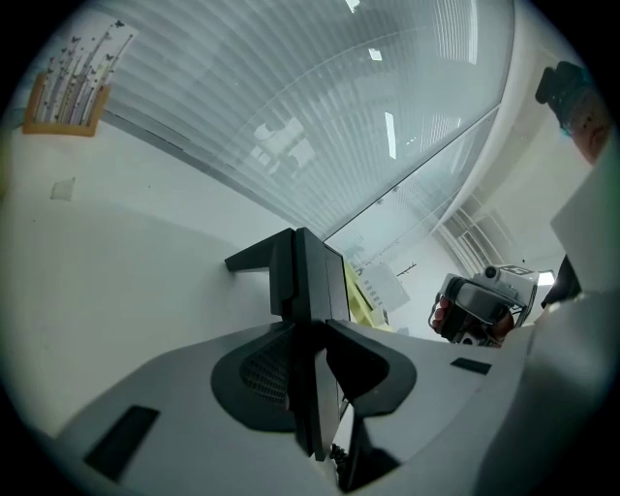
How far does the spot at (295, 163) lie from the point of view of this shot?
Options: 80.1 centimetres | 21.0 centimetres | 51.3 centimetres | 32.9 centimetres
32.9 centimetres
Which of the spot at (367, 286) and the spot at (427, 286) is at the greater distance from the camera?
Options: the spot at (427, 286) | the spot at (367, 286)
the spot at (427, 286)
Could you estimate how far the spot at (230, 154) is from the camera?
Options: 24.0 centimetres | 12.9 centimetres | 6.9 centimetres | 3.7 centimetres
24.0 centimetres
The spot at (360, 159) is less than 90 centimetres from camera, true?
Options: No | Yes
Yes
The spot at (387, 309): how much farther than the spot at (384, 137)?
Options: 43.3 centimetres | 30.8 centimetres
43.3 centimetres
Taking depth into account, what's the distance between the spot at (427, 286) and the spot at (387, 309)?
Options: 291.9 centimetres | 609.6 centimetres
291.9 centimetres
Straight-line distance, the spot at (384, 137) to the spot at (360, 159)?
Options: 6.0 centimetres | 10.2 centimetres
10.2 centimetres
